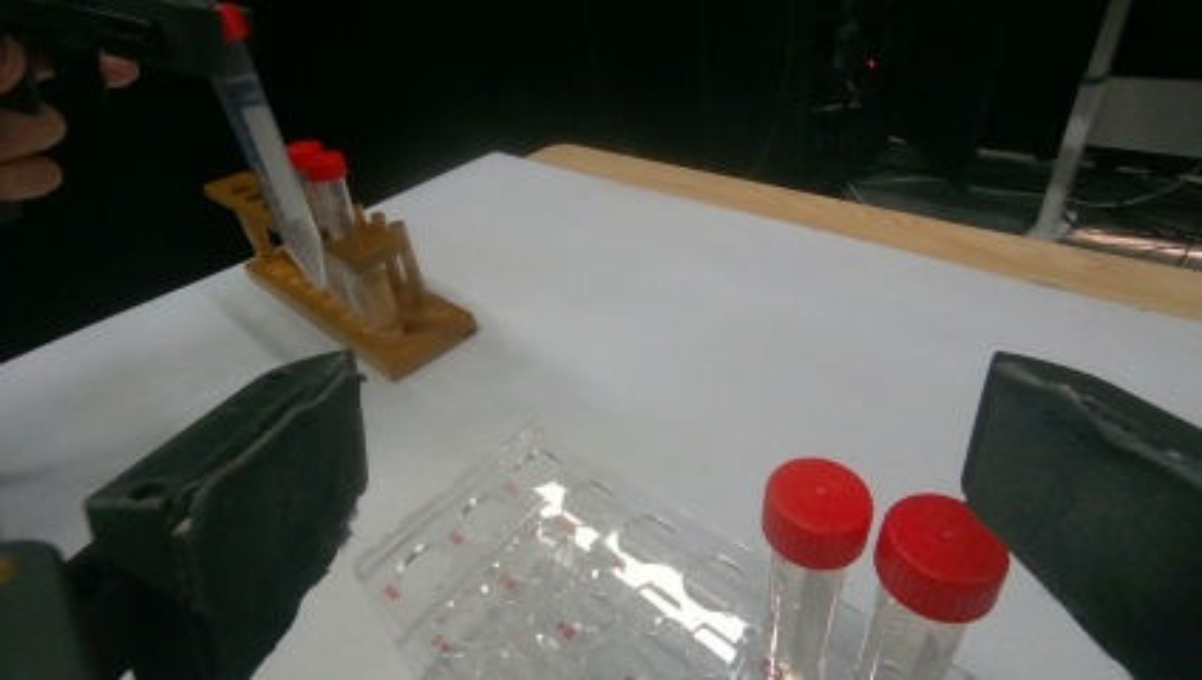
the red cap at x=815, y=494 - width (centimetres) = 2.0
